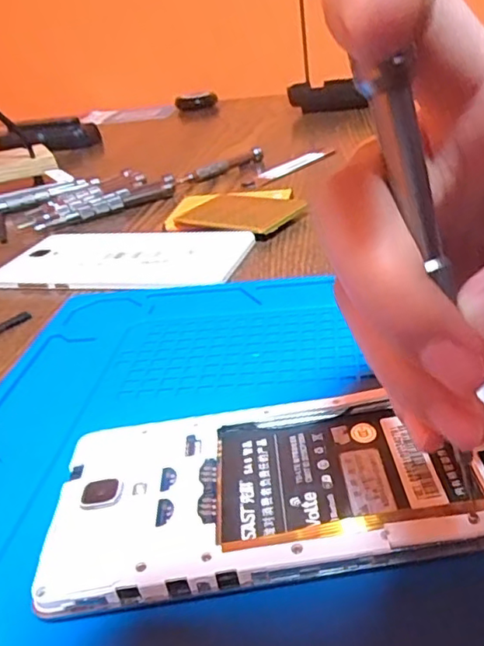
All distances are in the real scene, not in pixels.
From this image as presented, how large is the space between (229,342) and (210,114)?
0.663 meters

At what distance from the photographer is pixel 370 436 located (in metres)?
0.180

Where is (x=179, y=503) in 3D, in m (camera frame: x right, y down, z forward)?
(-0.018, 0.051, 0.160)

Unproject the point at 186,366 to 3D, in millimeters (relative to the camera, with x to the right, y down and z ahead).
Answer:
(-23, 19, 246)

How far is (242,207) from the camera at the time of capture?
40.6cm

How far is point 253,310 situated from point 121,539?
14.9 cm

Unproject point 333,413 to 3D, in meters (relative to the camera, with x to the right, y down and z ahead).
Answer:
(0.031, 0.030, 0.191)

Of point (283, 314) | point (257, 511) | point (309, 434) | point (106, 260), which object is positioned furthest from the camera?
point (106, 260)

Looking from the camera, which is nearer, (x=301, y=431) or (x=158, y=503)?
(x=158, y=503)

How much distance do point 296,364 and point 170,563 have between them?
11.1 centimetres

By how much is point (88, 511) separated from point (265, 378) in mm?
90

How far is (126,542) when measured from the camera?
0.493ft

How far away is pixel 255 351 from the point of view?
9.80 inches

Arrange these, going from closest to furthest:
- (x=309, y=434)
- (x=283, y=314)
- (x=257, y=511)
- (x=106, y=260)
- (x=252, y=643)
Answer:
(x=252, y=643), (x=257, y=511), (x=309, y=434), (x=283, y=314), (x=106, y=260)

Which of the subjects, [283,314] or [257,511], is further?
[283,314]

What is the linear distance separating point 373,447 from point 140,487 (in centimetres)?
7.2

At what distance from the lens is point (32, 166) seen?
0.605 metres

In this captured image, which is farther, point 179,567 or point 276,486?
point 276,486

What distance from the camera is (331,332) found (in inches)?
9.98

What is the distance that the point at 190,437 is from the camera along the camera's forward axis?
0.618 ft

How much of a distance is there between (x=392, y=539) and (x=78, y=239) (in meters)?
0.315

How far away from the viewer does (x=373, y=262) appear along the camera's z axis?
10.7 cm

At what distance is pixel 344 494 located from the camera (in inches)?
6.24
